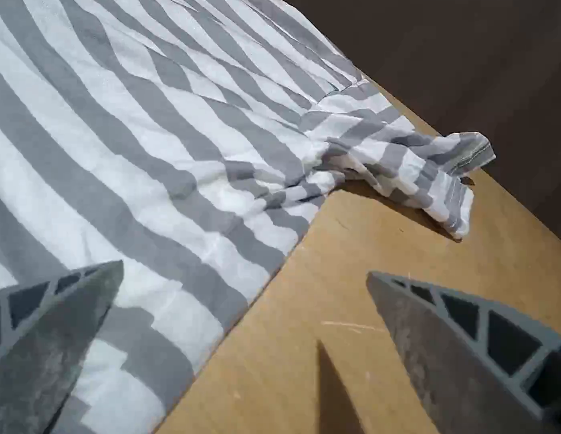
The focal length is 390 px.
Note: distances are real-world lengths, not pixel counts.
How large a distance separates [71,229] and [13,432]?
0.063m

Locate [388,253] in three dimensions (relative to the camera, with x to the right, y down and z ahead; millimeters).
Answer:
(58, 21, 216)

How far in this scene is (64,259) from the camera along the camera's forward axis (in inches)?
4.23

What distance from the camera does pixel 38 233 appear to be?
10.7 centimetres

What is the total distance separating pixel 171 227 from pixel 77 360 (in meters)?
0.056

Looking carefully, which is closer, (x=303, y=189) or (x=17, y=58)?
(x=17, y=58)

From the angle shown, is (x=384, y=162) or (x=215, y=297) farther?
(x=384, y=162)

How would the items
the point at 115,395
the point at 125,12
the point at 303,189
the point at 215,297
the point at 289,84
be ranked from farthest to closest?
the point at 289,84 → the point at 125,12 → the point at 303,189 → the point at 215,297 → the point at 115,395

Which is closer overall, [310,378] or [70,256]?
[70,256]

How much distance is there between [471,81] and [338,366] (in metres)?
0.933

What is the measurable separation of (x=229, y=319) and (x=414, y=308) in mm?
59

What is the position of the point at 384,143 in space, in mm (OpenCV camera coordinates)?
(73, -50, 272)

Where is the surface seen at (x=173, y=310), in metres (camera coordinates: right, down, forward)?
(-0.032, 0.029, 0.118)

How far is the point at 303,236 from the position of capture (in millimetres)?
178

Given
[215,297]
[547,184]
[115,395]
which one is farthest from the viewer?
[547,184]

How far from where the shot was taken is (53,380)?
79 mm

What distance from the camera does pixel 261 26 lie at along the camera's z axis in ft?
1.035

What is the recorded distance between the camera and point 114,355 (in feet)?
0.330

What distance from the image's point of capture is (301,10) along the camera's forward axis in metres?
0.948

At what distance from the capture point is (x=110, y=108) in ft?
0.505

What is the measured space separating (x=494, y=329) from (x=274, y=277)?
90 millimetres

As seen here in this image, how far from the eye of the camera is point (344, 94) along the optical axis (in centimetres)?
31.5

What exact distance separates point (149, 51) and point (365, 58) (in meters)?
0.874
